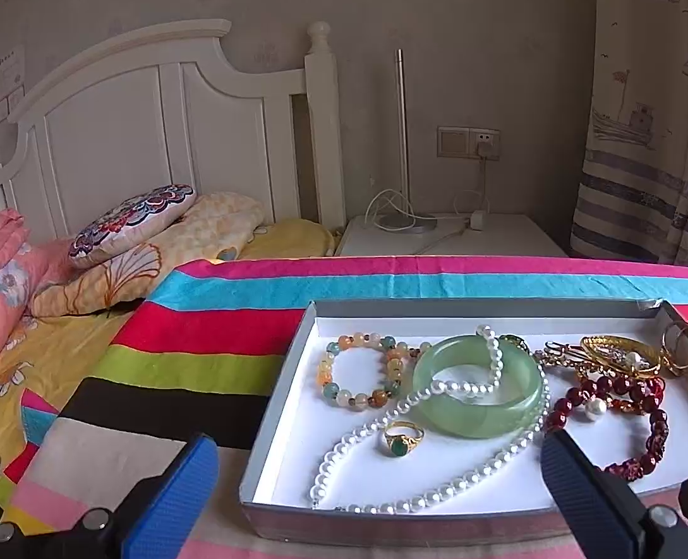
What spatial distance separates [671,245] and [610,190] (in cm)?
21.3

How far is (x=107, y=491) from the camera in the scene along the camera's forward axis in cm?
17.1

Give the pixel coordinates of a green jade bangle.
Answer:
(481, 416)

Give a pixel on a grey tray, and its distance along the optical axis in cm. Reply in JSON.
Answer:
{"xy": [313, 527], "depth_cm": 13.4}

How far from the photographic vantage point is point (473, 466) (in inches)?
6.75

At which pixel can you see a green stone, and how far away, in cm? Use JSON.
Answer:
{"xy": [400, 442], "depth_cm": 18.2}

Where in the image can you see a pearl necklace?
(445, 490)

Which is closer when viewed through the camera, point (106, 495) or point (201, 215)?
point (106, 495)

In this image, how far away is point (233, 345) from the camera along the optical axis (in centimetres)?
29.8

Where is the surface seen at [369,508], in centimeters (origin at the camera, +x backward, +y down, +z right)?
(-15.4, 10.3, 1.0)

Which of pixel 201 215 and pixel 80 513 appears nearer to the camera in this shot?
pixel 80 513

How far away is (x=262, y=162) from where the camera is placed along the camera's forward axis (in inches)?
41.31

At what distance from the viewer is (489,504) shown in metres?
0.150

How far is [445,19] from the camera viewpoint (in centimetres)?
84.9

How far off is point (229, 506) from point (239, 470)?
0.077 ft

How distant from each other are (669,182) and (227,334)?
33.04 inches

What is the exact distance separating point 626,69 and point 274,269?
2.662 feet

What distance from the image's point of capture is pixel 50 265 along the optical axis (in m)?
0.898

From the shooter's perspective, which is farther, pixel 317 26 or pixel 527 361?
pixel 317 26

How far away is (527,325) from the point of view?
265 mm

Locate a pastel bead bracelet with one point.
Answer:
(361, 370)

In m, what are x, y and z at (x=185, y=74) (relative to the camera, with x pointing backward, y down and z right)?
(-0.954, -0.602, -0.467)

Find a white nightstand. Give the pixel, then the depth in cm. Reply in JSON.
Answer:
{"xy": [445, 234], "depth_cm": 90.2}
